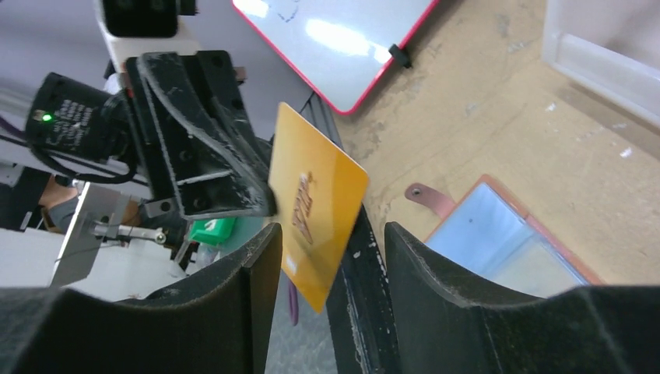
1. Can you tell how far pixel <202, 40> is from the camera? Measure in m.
0.627 meters
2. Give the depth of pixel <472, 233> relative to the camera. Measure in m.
0.291 meters
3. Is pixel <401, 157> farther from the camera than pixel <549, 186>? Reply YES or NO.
YES
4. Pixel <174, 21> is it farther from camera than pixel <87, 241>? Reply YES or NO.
NO
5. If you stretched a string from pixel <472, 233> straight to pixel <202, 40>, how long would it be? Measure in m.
0.591 meters
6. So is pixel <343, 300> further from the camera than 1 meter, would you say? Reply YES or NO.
NO
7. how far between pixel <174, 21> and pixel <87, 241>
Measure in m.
1.171 meters
